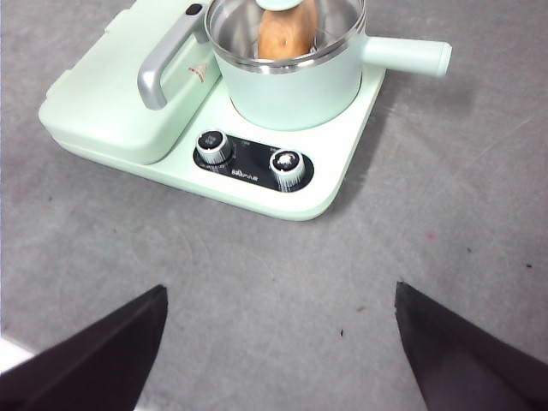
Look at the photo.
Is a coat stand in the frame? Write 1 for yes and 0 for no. 0
